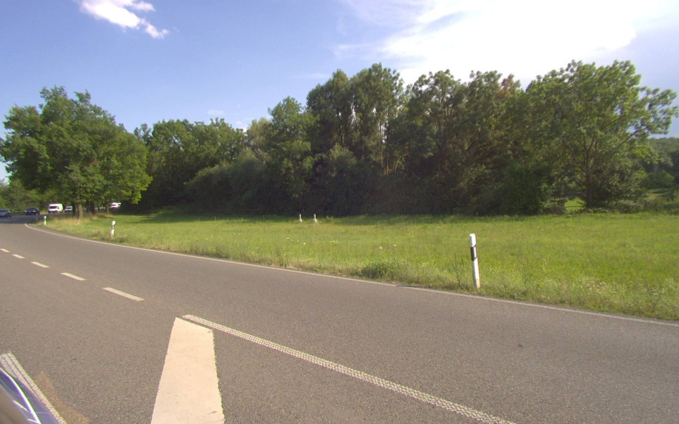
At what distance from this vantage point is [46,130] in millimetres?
39892

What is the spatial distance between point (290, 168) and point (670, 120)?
36.2 meters

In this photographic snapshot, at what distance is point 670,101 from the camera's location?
29.9m

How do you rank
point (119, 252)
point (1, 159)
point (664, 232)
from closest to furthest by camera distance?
point (119, 252), point (664, 232), point (1, 159)

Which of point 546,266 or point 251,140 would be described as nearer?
point 546,266

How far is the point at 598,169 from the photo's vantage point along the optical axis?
35676 millimetres

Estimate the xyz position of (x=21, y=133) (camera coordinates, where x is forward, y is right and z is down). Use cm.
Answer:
(3873, -3321, -796)

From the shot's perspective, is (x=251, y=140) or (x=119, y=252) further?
(x=251, y=140)

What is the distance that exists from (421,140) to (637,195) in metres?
20.3

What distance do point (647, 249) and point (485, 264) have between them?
6.58 m

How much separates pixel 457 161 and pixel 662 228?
20.1m

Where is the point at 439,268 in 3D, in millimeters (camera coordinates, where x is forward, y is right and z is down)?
(10115, 2591, 1437)

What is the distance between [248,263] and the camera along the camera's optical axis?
10947mm

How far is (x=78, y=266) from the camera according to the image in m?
10.1

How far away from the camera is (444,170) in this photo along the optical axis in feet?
137

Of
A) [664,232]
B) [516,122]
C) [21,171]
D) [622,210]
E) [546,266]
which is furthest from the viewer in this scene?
[21,171]

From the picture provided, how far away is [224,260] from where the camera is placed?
11.9m

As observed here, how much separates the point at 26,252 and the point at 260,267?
10.4m

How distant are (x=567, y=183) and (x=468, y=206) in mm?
8996

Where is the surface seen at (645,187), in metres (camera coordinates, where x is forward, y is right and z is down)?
(37.57, 29.25, -2.31)

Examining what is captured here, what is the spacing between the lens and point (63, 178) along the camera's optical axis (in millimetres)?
42738

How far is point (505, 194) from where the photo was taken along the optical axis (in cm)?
3655

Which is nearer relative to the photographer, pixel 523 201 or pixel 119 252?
pixel 119 252
